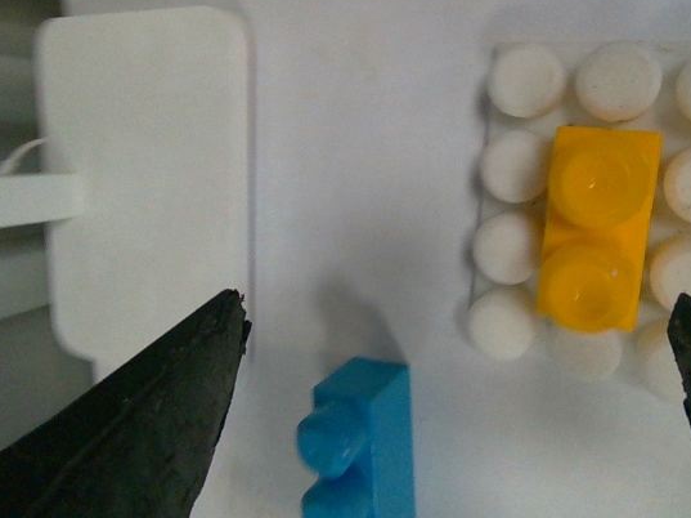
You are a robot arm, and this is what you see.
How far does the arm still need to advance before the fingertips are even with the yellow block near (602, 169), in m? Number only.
0.063
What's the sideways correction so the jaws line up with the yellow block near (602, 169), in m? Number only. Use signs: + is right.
+0.051
